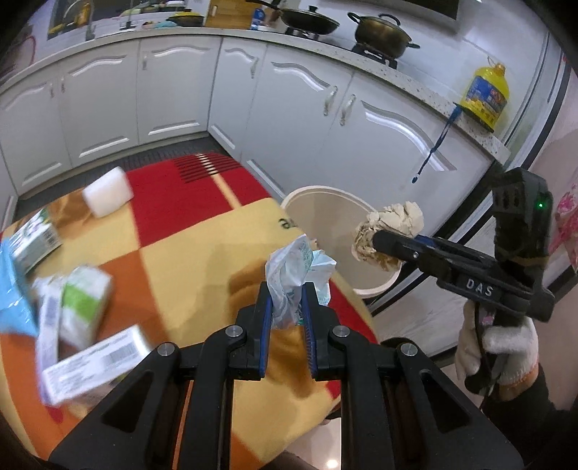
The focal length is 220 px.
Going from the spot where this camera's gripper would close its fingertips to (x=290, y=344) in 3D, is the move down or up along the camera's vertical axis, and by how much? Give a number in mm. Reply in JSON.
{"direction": "down", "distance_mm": 65}

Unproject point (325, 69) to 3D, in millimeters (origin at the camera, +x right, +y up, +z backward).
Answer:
(126, 534, -556)

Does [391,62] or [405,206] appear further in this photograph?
[391,62]

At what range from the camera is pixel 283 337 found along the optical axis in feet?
0.64

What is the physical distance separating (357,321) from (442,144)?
1.556 feet

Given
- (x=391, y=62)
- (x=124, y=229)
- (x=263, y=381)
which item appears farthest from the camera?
(x=391, y=62)

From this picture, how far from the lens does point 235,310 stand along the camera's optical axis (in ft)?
0.65

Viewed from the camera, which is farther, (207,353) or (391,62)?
(391,62)

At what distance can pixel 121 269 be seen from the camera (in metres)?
0.18

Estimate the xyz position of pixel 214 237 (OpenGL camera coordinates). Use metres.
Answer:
(-0.082, -0.001, -0.245)

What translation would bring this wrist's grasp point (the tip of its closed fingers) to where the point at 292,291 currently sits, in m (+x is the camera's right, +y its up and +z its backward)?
(0.004, 0.004, 0.006)

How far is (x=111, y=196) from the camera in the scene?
206mm

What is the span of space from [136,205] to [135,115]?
1120 mm

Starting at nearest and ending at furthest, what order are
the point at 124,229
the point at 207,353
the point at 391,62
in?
the point at 207,353, the point at 124,229, the point at 391,62

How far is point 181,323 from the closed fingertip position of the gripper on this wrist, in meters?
0.11

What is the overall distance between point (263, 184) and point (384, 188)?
59.9cm

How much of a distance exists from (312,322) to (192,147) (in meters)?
1.42

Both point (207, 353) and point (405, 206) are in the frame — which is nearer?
point (207, 353)

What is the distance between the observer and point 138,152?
1082mm

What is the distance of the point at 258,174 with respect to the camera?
40.82 inches

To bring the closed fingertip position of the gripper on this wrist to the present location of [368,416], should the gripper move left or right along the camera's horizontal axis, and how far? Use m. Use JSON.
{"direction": "right", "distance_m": 0.021}

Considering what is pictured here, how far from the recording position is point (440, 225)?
490mm

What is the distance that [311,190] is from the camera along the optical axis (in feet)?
1.58

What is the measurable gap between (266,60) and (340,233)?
2.529 ft

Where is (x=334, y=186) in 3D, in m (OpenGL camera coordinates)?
(0.162, 0.172, -0.728)

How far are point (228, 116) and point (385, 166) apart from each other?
90.5cm

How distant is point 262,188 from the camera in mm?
324
